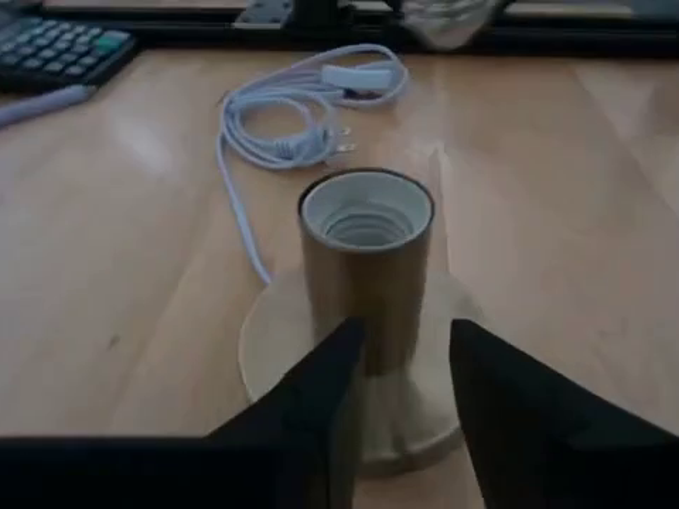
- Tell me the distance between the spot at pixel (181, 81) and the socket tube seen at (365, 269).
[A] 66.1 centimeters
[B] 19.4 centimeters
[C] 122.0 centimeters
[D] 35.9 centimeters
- [D]
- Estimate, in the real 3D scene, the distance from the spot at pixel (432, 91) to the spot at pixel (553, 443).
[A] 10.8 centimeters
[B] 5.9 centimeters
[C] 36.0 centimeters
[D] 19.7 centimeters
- [C]
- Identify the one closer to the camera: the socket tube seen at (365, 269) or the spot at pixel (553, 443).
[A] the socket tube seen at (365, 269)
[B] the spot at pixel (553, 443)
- [B]
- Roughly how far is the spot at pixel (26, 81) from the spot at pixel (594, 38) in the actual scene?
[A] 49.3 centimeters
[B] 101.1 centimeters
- [A]
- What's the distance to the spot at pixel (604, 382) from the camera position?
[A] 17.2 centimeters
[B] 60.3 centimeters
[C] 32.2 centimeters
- [A]
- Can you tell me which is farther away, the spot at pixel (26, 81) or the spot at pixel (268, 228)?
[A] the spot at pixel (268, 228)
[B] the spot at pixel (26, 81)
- [B]
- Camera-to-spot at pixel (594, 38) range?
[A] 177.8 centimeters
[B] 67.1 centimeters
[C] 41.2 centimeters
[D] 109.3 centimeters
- [C]
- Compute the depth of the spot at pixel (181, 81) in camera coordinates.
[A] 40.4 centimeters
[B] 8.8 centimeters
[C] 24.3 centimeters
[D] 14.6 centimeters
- [A]
